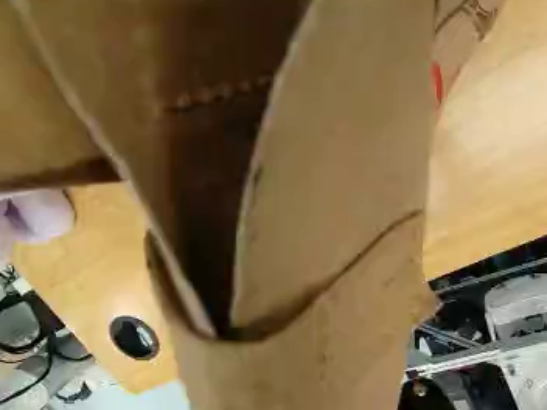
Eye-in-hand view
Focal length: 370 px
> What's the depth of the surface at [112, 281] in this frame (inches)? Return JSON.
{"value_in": 25.5}
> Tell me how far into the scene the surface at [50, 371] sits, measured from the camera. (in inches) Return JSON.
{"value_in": 40.4}
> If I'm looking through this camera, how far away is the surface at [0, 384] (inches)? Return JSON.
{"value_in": 37.5}
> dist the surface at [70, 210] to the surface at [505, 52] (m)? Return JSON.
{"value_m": 0.599}
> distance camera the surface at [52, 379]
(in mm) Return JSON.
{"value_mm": 1024}
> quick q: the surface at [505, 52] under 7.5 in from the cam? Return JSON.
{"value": false}
